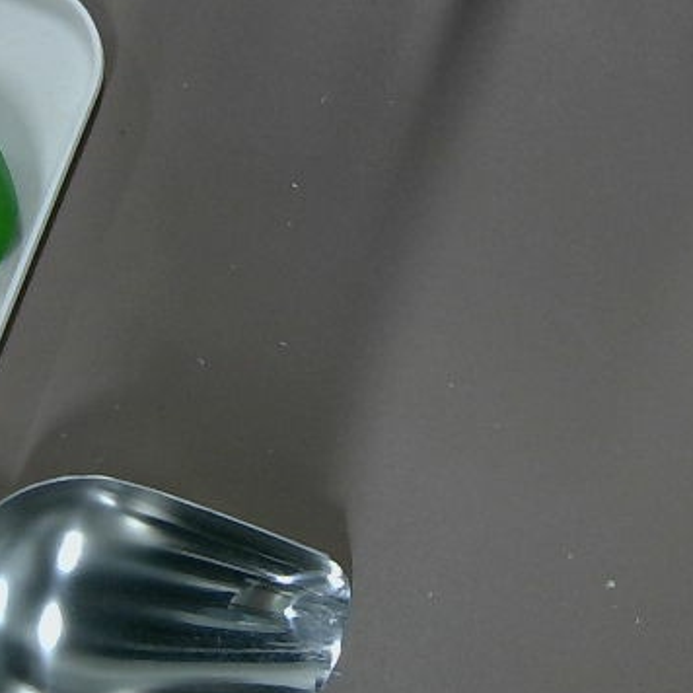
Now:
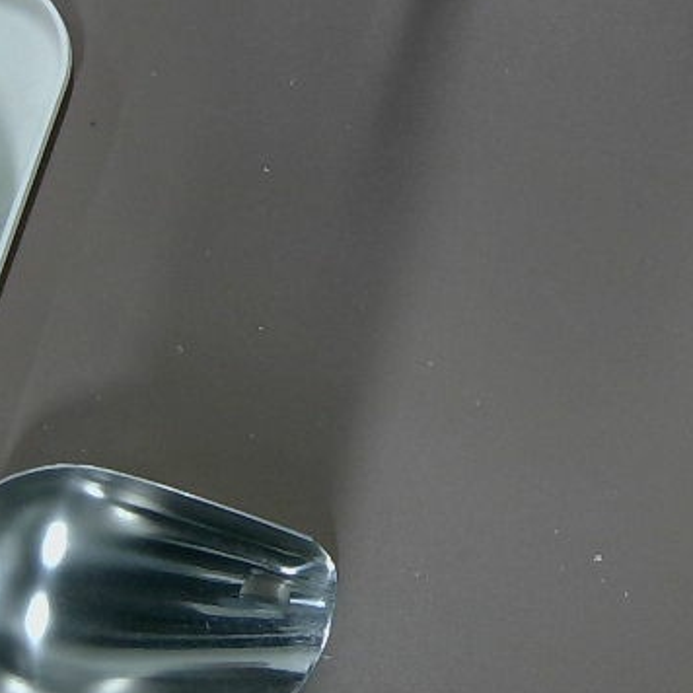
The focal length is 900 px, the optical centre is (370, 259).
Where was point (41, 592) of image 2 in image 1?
[55, 602]
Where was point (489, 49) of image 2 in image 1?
[521, 75]
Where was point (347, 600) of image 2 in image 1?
[360, 618]
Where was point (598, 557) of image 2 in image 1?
[611, 583]
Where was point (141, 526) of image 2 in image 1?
[153, 537]
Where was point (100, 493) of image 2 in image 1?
[114, 503]
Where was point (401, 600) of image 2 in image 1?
[414, 620]
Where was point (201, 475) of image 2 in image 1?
[218, 489]
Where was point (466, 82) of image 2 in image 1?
[497, 107]
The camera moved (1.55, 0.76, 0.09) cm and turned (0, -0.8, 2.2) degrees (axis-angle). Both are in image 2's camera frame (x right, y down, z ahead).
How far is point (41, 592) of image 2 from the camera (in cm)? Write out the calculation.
In image 1: (55, 602)
Lens distortion: small
With the camera's turn undone = (55, 602) rotated by (0, 0.8, -2.2) degrees = (82, 612)
Shift in x = 82 - 41 = 41 px
Pixels from centre = 82 - 370 = -288 px
Depth = (focal length * move right - pixels from centre * move ahead) / shift = (900 * 1.55 - (-288) * 0.09) / 41 = (1395 - (-25.92)) / 41 = 1420.92 / 41 = 34.7 cm
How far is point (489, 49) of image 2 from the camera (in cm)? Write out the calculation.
In image 1: (521, 75)
Lens distortion: small
With the camera's turn undone = (521, 75) rotated by (0, 0.8, -2.2) degrees = (527, 69)
Shift in x = 527 - 489 = 38 px
Pixels from centre = 527 - 370 = 157 px
Depth = (focal length * move right - pixels from centre * move ahead) / shift = (900 * 1.55 - 157 * 0.09) / 38 = (1395 - 14.13) / 38 = 1380.87 / 38 = 36.3 cm
